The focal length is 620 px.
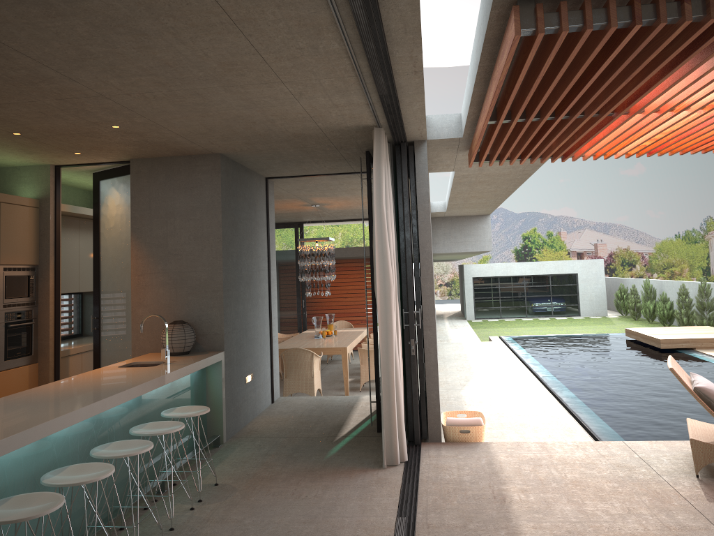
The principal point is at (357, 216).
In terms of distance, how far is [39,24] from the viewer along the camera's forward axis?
3.08m

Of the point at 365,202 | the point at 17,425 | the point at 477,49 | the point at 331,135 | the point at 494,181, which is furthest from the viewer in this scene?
the point at 365,202

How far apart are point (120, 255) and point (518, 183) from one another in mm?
6114

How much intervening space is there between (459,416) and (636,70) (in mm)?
5812

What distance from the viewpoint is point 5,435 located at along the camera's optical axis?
314cm

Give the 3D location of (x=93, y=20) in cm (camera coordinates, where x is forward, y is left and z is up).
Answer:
(306, 131, 97)

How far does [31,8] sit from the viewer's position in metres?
2.90

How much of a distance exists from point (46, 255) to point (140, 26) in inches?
172

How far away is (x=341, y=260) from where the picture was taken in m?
19.1

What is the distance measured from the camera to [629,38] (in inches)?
120

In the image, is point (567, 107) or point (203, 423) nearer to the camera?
point (567, 107)

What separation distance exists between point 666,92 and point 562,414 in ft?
16.9

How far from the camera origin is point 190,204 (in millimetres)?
6472

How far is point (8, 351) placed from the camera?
6.11 metres

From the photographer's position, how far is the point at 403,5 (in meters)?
3.03

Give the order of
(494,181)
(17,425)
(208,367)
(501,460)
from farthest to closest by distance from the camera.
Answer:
(494,181) > (208,367) > (501,460) > (17,425)

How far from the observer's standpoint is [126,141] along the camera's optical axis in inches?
226

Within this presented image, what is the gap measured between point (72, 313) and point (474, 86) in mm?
6675

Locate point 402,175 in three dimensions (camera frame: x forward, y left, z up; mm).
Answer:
(6048, -448, 399)

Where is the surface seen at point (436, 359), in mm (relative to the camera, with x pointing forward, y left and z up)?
(6032, -782, -1404)

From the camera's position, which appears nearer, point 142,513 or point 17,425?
point 17,425

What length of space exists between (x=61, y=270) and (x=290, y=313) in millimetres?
8910

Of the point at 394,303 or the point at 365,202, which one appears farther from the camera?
the point at 365,202
